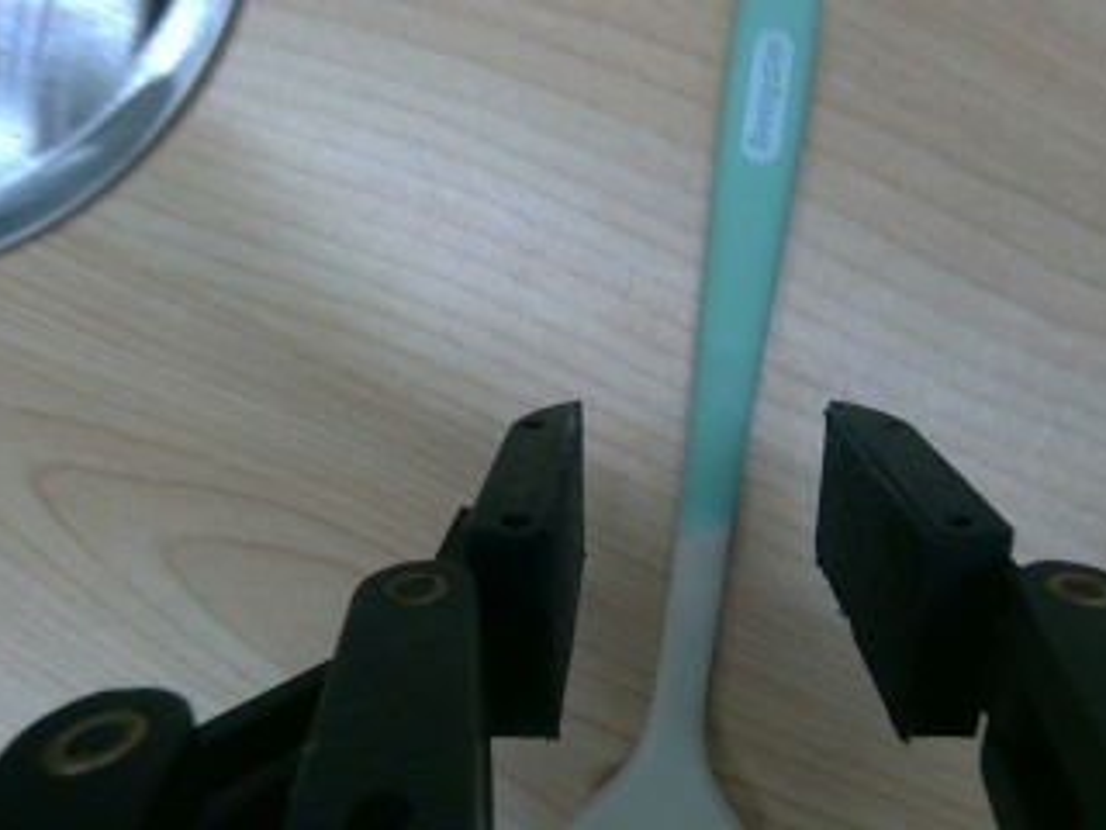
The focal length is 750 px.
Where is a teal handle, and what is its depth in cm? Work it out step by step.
Position in the image: (772, 53)
Edge pixels: (708, 258), (777, 267)
Size in pixels = sqrt((777 - 708)^2 + (267 - 258)^2) = 70 px
Physical size: about 1.2 cm
Depth = focal length * physical size / size in pixels = 750 * 1.2 / 70 = 12.9 cm
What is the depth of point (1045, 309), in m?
0.136
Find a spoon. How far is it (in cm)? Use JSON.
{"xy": [661, 793], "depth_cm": 12.9}
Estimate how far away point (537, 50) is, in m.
0.141
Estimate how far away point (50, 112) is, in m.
0.139
